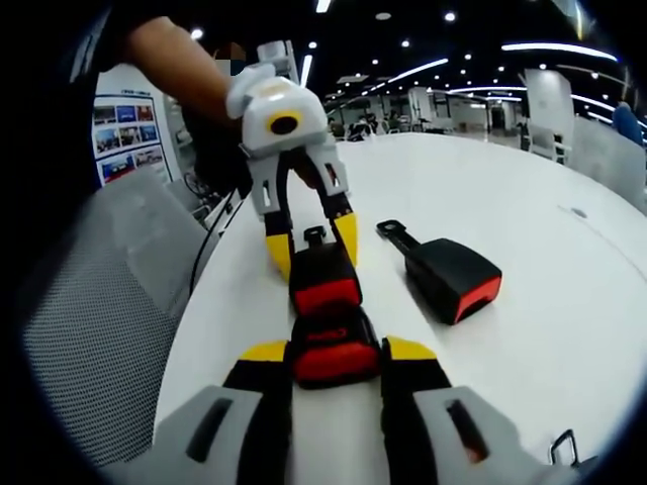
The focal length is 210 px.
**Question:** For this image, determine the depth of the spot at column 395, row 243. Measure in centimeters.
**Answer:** 21.4

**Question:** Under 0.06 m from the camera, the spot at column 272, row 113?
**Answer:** no

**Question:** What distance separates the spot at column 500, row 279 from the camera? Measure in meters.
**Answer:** 0.109

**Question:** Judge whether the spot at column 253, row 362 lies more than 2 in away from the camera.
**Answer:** yes

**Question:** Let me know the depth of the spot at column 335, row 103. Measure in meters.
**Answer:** 5.015

